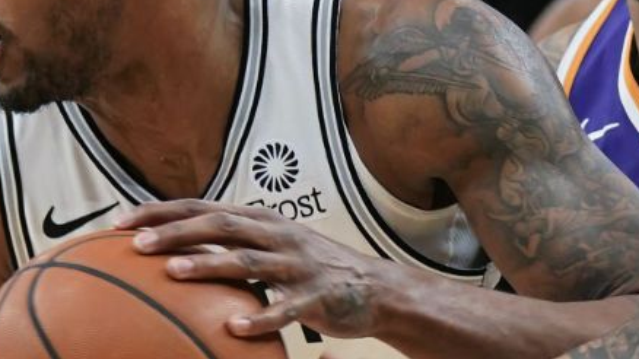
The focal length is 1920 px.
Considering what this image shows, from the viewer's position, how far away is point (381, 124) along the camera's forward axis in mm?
2912

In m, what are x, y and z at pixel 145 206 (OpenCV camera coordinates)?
(-0.22, 0.03, 2.51)

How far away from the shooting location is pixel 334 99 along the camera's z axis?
9.78 feet

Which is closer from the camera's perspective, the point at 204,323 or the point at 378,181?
the point at 204,323

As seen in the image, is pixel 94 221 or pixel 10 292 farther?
pixel 94 221

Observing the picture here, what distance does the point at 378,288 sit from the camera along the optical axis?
7.89 ft

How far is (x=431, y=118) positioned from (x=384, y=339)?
1.55 feet

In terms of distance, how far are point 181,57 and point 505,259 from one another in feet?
2.06

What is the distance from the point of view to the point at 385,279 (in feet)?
7.97

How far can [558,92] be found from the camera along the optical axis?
290cm

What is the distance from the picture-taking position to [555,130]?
2.82 meters

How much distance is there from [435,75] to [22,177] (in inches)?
28.4

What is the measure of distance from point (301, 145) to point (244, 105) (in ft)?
0.40

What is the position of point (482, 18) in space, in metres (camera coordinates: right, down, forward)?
(0.25, -0.25, 2.91)

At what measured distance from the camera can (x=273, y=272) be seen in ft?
7.74

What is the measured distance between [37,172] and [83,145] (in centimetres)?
9

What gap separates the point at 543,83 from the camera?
2.88 meters

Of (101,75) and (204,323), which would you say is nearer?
(204,323)

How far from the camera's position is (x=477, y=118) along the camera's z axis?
2821 millimetres

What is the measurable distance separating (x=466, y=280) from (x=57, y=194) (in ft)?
2.20

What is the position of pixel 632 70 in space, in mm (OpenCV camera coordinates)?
(567, -197, 3454)
